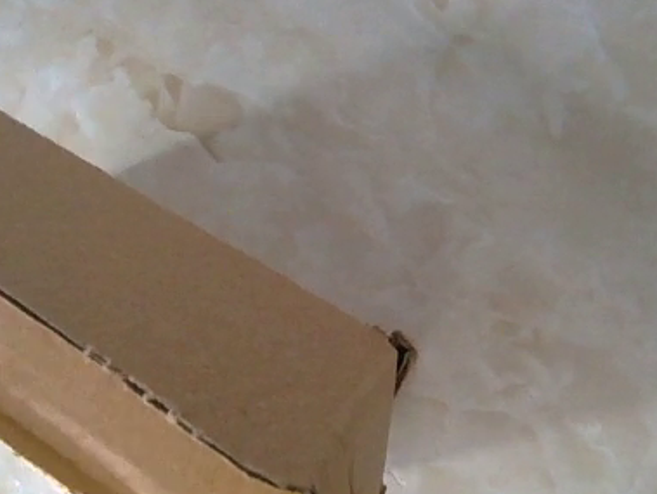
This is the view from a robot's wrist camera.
Question: What is the depth value of the spot at (418,224)? Use a full sentence.
Answer: Looking through the camera, the spot at (418,224) is about 267 millimeters away.

Question: Nearer to camera: the spot at (338,179), or the spot at (162,371)? Use a full sentence.
Answer: Of the spot at (338,179) and the spot at (162,371), the camera is closer to the spot at (162,371).

Question: Tell me how far into the scene the spot at (416,299) sits, measured from the camera. Use a full sentence.
Answer: In camera coordinates, the spot at (416,299) has a depth of 262 millimeters.

Question: How much distance separates the camera from the spot at (591,156)? Use a full sentence.
Answer: The camera sees the spot at (591,156) at a depth of 263 millimeters.

